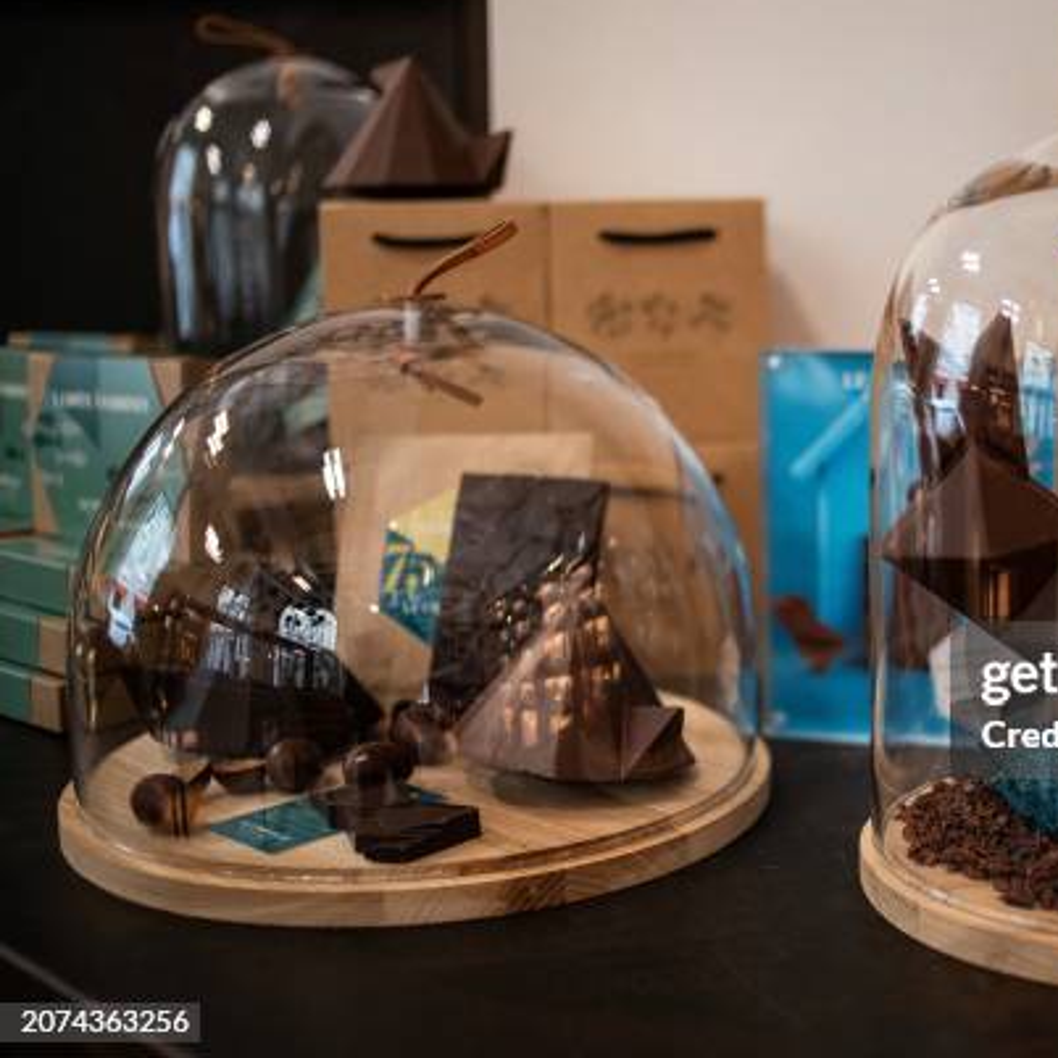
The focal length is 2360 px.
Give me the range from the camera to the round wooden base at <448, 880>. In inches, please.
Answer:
About 32.5 in.
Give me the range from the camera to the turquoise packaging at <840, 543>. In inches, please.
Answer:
About 43.0 in.
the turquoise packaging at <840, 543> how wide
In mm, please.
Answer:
About 134 mm.
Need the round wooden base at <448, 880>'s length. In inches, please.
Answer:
About 9.8 in.
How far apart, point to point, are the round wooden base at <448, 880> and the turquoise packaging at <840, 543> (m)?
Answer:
About 0.322 m.
